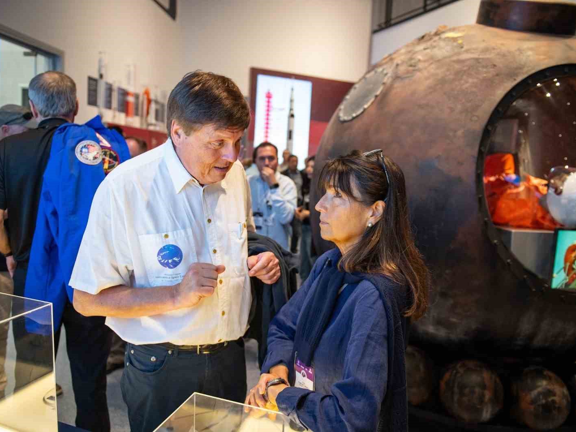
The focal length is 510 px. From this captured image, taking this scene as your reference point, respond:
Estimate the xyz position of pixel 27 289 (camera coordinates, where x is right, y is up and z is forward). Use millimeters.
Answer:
(-1214, -343, 2401)

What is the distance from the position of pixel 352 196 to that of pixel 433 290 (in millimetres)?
1379

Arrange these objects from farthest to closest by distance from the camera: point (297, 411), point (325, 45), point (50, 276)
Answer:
point (325, 45) > point (50, 276) > point (297, 411)

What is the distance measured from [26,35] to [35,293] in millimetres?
2903

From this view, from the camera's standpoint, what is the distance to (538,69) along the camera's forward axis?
8.48ft

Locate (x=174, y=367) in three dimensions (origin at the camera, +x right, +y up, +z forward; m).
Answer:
(-0.36, -0.48, 1.62)

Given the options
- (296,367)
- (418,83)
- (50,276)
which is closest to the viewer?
(296,367)

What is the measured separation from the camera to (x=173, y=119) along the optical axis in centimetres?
155

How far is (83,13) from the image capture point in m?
5.45

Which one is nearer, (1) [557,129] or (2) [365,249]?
(2) [365,249]

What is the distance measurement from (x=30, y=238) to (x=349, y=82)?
7993 millimetres

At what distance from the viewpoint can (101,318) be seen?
2483 mm

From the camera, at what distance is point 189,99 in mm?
1486

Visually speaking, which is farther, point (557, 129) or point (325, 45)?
point (325, 45)

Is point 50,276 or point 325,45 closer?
point 50,276

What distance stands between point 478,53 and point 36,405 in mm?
2587

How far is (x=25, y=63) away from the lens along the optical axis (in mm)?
4494

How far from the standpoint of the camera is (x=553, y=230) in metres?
2.56

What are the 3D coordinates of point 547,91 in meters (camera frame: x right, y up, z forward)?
(1.40, 0.67, 2.76)

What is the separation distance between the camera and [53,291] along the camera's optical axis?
238 cm

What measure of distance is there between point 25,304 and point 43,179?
3.72 ft

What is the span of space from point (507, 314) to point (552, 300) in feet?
0.75

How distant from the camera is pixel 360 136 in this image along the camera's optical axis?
2954 mm
